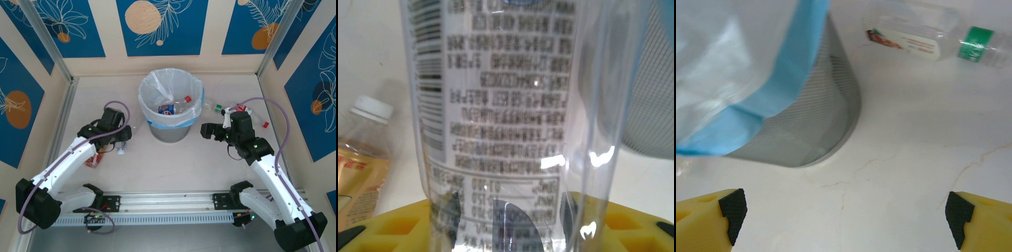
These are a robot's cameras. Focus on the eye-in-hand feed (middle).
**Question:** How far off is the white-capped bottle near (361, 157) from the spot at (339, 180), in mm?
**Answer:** 21 mm

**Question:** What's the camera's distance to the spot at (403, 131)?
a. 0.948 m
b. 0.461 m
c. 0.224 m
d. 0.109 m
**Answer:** c. 0.224 m

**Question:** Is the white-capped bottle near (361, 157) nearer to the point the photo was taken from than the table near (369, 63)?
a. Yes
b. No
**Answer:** a. Yes

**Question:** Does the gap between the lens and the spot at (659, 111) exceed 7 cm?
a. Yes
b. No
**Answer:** a. Yes

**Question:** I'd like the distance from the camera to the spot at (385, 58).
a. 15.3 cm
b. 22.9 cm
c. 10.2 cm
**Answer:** b. 22.9 cm

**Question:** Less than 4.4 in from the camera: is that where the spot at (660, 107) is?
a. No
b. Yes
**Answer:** a. No

